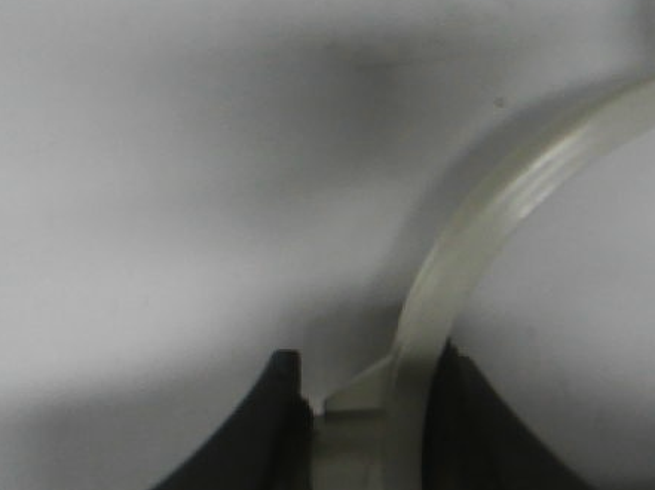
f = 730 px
From the viewpoint of this photo, pixel 140,15 is 5.2 inches away.
The z-distance from the camera to pixel 277,273 is 5.4 inches.
The straight-line distance between pixel 149,434 and pixel 140,15 is 3.0 inches.
The photo places pixel 149,434 at a depth of 5.5 inches.
In this image, the depth of pixel 257,219 is roughly 5.3 inches.
Pixel 337,440 is at a depth of 4.9 inches.
Seen from the camera, pixel 311,140 lies at a depth of 5.3 inches.
